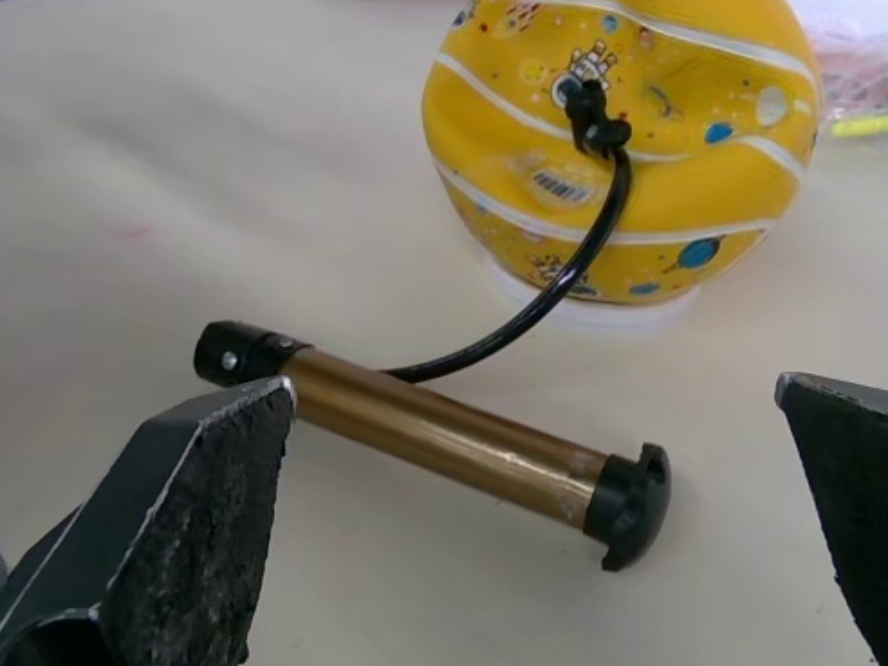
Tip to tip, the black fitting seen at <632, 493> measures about 4.5 cm.
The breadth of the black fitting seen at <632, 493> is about 2.3 cm.
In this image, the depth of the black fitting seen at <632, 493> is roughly 22.9 cm.
